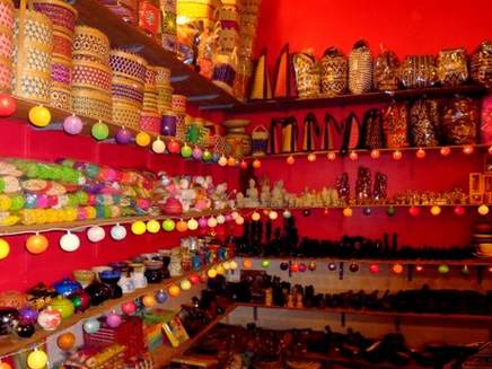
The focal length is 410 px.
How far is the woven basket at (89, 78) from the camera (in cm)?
189.1
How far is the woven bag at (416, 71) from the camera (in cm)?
357.4
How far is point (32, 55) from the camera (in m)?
1.56
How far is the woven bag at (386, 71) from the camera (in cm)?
365.6
